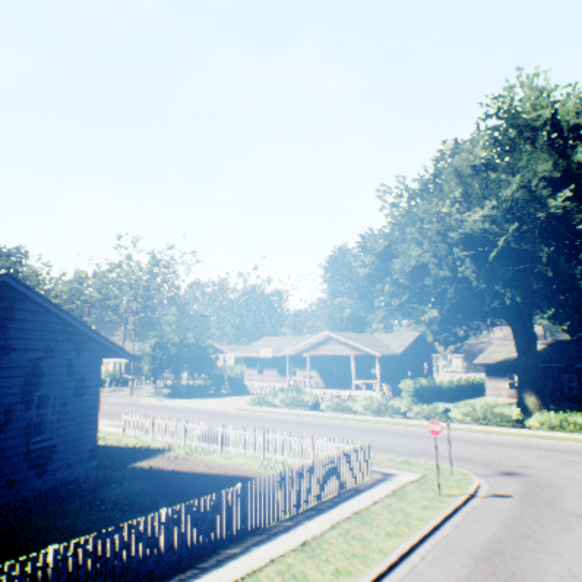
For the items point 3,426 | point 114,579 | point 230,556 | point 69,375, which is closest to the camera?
point 114,579

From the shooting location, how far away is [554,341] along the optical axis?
50.2 meters

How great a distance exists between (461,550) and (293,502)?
4546 mm

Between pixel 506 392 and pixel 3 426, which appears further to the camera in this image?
pixel 506 392

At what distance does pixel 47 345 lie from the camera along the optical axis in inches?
547

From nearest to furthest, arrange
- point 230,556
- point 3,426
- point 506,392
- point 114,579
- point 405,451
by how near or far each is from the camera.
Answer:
point 114,579, point 230,556, point 3,426, point 405,451, point 506,392

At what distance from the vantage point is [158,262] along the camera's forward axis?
63826 mm

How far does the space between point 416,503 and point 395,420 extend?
18625 mm

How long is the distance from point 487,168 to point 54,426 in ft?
111

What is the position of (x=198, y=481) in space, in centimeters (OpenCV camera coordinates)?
(-347, 690, 1749)

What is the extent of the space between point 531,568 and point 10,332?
13.9 metres

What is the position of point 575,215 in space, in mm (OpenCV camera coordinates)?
(17635, -4836, 30310)

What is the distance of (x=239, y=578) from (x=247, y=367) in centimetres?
4955

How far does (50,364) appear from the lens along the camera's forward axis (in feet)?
46.0

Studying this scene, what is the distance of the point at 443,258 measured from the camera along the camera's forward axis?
105 feet

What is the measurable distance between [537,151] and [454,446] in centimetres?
2007

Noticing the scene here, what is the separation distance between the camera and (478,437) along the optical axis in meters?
27.4

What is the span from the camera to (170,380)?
77.5 meters

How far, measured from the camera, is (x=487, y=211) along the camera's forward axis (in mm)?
30211

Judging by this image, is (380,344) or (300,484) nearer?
(300,484)

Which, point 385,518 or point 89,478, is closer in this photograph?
point 385,518

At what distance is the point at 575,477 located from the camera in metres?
18.9

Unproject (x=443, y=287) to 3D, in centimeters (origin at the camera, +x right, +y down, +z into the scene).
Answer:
(968, -36, 3091)
